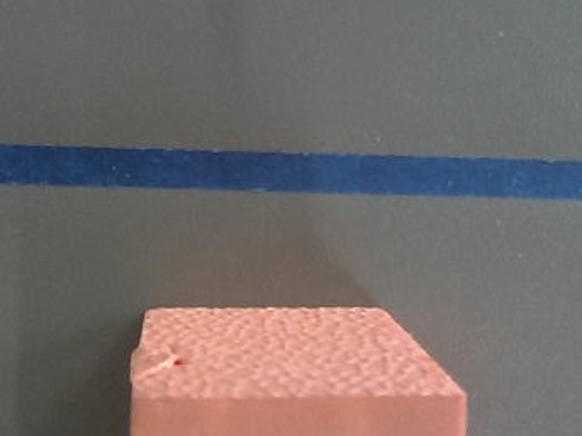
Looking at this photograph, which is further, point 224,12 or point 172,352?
point 224,12

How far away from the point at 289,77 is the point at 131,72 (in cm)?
3.8

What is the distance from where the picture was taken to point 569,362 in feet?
0.68

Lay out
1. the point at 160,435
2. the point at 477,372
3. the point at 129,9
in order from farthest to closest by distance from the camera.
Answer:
the point at 477,372 → the point at 129,9 → the point at 160,435

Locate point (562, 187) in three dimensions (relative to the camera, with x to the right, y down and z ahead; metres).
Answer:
(0.067, -0.008, 0.202)

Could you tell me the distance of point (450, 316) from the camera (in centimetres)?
20.3

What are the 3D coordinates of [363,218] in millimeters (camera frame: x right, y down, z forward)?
(18, 0, 197)

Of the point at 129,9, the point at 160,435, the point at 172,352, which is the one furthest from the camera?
the point at 129,9

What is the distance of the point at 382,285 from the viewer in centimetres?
20.0

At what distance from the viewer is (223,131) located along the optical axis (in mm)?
190

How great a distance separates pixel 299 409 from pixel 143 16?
3.92 inches

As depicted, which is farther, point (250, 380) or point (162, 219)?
point (162, 219)

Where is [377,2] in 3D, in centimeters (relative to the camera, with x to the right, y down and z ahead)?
(2.1, -5.2, 19.0)

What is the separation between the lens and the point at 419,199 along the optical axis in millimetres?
198

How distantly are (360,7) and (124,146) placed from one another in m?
0.07

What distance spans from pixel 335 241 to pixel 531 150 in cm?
5.3

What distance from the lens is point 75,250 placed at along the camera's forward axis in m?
0.19

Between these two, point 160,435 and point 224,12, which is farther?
point 224,12

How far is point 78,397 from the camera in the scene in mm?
194

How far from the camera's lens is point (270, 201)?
0.635ft

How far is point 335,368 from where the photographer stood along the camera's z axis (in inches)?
6.08

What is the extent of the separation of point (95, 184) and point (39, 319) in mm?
36
